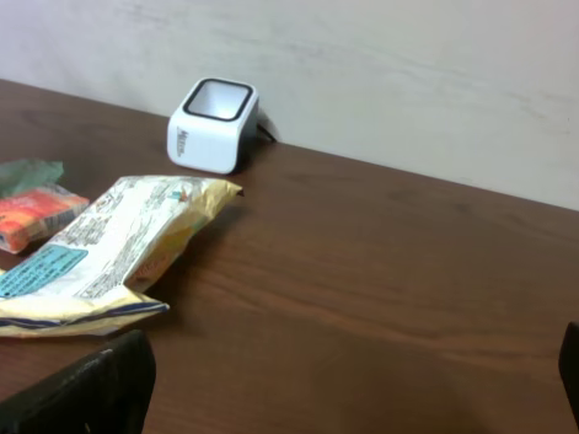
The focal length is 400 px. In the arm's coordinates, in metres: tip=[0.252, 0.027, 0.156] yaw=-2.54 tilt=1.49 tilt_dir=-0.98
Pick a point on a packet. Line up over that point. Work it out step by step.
Packet: at (63, 295)
Spot straight below the gripper: below the image
Gap right in the image ≈ -0.162 m
Gap up in the image ≈ 0.122 m
Image right, in the arm's axes = (cos(yaw), sin(yaw)) = (cos(-2.54), sin(-2.54)) = (-0.824, -0.566)
Image up, in the arm's axes = (-sin(yaw), cos(yaw)) = (0.566, -0.824)
Move = gap right × image right + gap up × image up = -0.162 × (-0.824, -0.566) + 0.122 × (0.566, -0.824) = (0.203, -0.009) m
Goal = tip + move = (0.252, 0.027) + (0.203, -0.009) = (0.455, 0.018) m
Distance to move = √(0.203² + (-0.009)²) = 0.203 m
Lined up already (within 0.02 m)? 0.203 ≥ 0.02, so no
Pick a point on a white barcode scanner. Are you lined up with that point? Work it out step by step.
White barcode scanner: at (213, 123)
Spot straight below the gripper: below the image
Gap right in the image ≈ -0.158 m
Gap up in the image ≈ 0.412 m
Image right, in the arm's axes = (cos(yaw), sin(yaw)) = (cos(-2.54), sin(-2.54)) = (-0.824, -0.566)
Image up, in the arm's axes = (-sin(yaw), cos(yaw)) = (0.566, -0.824)
Move = gap right × image right + gap up × image up = -0.158 × (-0.824, -0.566) + 0.412 × (0.566, -0.824) = (0.363, -0.250) m
Goal = tip + move = (0.252, 0.027) + (0.363, -0.250) = (0.615, -0.223) m
Distance to move = √(0.363² + (-0.250)²) = 0.441 m
Lined up (within 0.02 m)? 0.441 ≥ 0.02, so no
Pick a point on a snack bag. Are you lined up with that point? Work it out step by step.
Snack bag: at (16, 220)
Spot straight below the gripper: below the image
Gap right in the image ≈ -0.252 m
Gap up in the image ≈ 0.207 m
Image right, in the arm's axes = (cos(yaw), sin(yaw)) = (cos(-2.54), sin(-2.54)) = (-0.824, -0.566)
Image up, in the arm's axes = (-sin(yaw), cos(yaw)) = (0.566, -0.824)
Move = gap right × image right + gap up × image up = -0.252 × (-0.824, -0.566) + 0.207 × (0.566, -0.824) = (0.325, -0.028) m
Goal = tip + move = (0.252, 0.027) + (0.325, -0.028) = (0.577, -0.001) m
Distance to move = √(0.325² + (-0.028)²) = 0.326 m
Lined up (within 0.02 m)? 0.326 ≥ 0.02, so no
